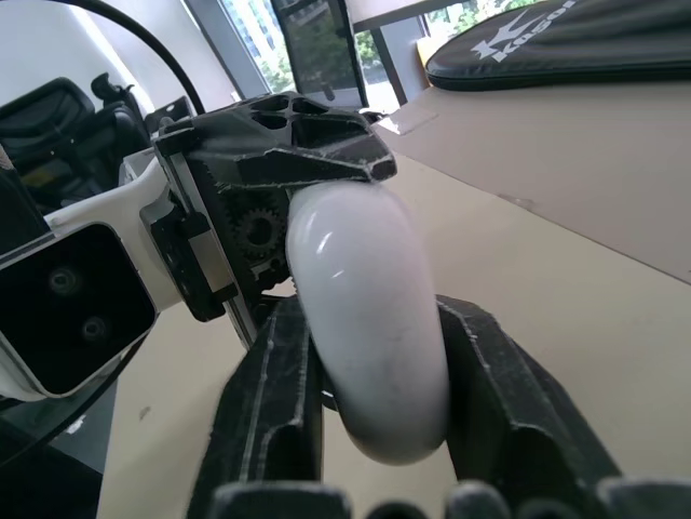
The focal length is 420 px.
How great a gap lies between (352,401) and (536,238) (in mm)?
278

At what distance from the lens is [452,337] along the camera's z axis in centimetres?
7.5

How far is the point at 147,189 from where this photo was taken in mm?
139

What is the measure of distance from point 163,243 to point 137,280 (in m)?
0.019

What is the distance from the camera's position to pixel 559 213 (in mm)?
313

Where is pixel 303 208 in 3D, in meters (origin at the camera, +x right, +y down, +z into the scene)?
(-0.008, -0.008, 0.071)

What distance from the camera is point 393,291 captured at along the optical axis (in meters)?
0.063

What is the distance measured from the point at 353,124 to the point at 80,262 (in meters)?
0.089

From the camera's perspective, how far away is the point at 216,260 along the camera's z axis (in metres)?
0.128

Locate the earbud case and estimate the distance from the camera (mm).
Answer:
(367, 324), 63 mm

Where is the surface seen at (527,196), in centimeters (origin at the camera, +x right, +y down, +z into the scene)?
(14.6, -5.1, 34.6)

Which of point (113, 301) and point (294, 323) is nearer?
point (294, 323)

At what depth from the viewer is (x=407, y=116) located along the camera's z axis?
601 mm

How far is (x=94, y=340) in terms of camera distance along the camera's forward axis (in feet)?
0.408

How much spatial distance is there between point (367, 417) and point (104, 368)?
0.099m

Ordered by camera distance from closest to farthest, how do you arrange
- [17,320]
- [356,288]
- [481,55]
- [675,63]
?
[356,288] → [17,320] → [675,63] → [481,55]

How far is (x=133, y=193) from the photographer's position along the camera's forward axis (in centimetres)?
13.8

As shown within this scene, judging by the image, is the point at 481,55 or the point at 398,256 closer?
the point at 398,256
